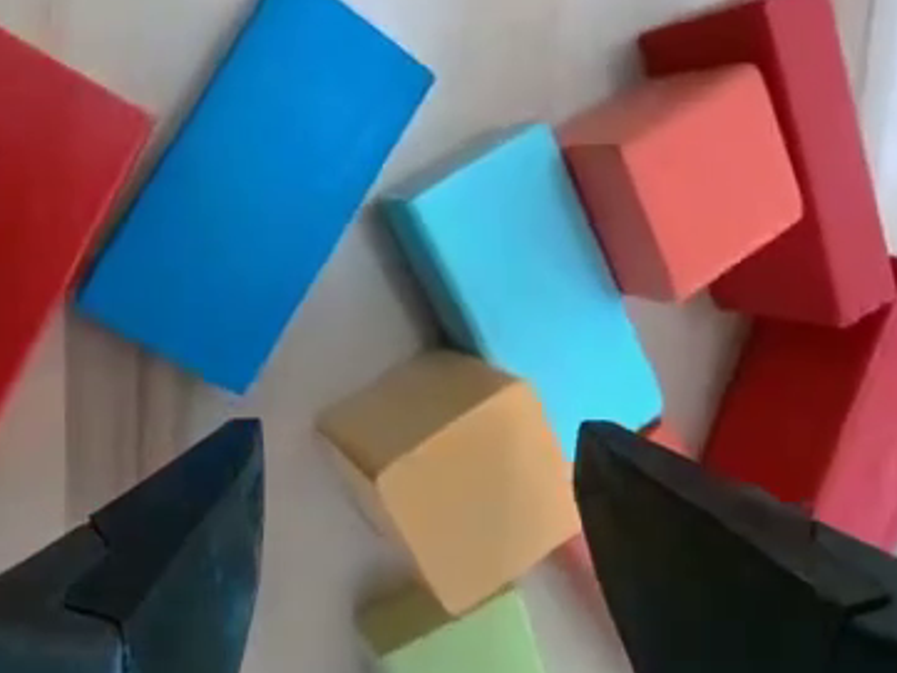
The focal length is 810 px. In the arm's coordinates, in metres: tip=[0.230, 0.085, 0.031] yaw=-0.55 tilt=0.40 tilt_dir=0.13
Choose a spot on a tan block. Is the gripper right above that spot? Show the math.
Tan block: at (446, 440)
Where the gripper would land: (398, 432)
Error right in the picture ≈ 0.006 m
Error up in the picture ≈ 0.000 m
Picture right, in the arm's axes = (cos(yaw), sin(yaw)) = (cos(-0.55), sin(-0.55)) = (0.853, -0.523)
Picture up, in the arm's axes = (-sin(yaw), cos(yaw)) = (0.523, 0.853)
Move = error right · picture right + error up · picture up = 0.006 · (0.853, -0.523) + 0.000 · (0.523, 0.853) = (0.005, -0.003) m
New position = tip + move = (0.230, 0.085) + (0.005, -0.003) = (0.235, 0.082) m
Distance to move = √(0.005² + (-0.003)²) = 0.006 m
Lined up (within 0.02 m)? 0.006 < 0.02, so yes
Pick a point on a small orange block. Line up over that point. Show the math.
Small orange block: at (677, 155)
Where the gripper would land: (398, 432)
Error right in the picture ≈ 0.044 m
Error up in the picture ≈ 0.042 m
Picture right, in the arm's axes = (cos(yaw), sin(yaw)) = (cos(-0.55), sin(-0.55)) = (0.853, -0.523)
Picture up, in the arm's axes = (-sin(yaw), cos(yaw)) = (0.523, 0.853)
Move = error right · picture right + error up · picture up = 0.044 · (0.853, -0.523) + 0.042 · (0.523, 0.853) = (0.059, 0.013) m
New position = tip + move = (0.230, 0.085) + (0.059, 0.013) = (0.289, 0.098) m
Distance to move = √(0.059² + 0.013²) = 0.060 m
Lined up before moving (within 0.02 m)? 0.060 ≥ 0.02, so no
